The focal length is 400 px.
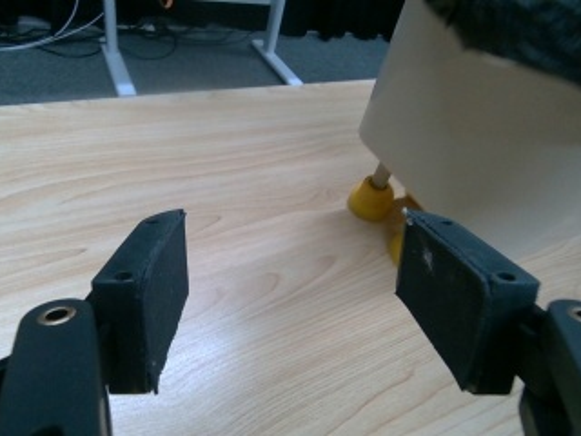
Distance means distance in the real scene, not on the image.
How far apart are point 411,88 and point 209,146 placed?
0.606 feet

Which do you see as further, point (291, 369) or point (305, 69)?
point (305, 69)

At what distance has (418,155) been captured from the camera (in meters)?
0.247

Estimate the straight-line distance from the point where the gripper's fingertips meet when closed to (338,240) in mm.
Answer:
207

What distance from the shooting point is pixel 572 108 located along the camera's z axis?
0.600 feet

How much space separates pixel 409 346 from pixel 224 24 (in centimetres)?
213.6

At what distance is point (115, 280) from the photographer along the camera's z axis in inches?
2.55

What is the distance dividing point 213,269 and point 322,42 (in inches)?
89.22

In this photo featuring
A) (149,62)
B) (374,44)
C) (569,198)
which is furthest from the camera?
(374,44)

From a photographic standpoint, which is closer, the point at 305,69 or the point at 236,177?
the point at 236,177

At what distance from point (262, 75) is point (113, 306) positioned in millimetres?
1876

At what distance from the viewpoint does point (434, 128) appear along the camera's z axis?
234mm

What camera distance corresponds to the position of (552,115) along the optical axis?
0.617 feet

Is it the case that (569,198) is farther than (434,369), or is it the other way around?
(434,369)

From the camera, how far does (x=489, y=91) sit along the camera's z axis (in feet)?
0.665

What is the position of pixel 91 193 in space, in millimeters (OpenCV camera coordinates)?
(-149, -18, 282)

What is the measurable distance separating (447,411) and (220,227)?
0.617 ft

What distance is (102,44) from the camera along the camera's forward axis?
5.343 feet

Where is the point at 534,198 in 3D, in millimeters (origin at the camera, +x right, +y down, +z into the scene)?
(126, -10, 215)

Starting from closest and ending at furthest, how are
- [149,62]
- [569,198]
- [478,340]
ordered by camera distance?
[478,340] < [569,198] < [149,62]

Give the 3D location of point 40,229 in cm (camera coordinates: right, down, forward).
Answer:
(-16.8, 0.8, 25.1)

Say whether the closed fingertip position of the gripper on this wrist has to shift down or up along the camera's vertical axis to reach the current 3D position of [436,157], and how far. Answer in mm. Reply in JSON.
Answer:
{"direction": "up", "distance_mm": 43}

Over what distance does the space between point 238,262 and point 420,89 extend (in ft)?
0.523

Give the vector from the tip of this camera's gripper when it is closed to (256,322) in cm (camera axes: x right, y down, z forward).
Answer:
(-2.1, 5.9, 13.5)

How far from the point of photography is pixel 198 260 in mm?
268

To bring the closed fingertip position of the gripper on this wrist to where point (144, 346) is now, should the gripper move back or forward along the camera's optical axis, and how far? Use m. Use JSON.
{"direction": "back", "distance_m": 0.047}

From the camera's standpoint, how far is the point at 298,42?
2.188 m
